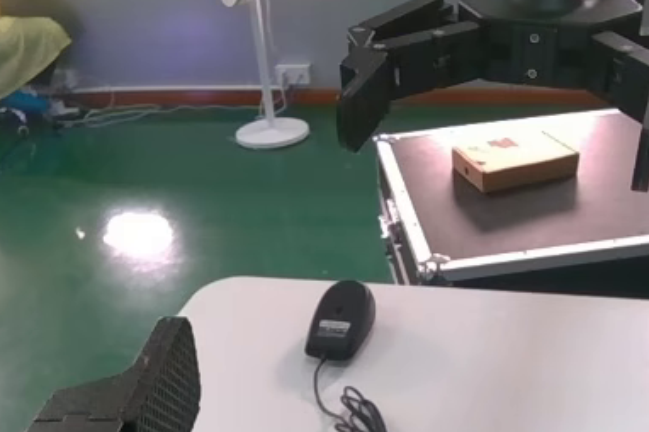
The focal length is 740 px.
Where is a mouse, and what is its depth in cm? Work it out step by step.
Location: (344, 315)
Endpoints: (316, 313), (369, 331)
Span in pixels = √((369 - 316)² + (331 - 313)²) = 56 px
Physical span ≈ 6.0 cm
Depth = focal length · physical span / span in pixels = 740 · 6.0 / 56 = 79.3 cm
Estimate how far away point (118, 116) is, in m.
3.73
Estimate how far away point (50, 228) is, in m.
2.78
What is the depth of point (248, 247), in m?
2.63
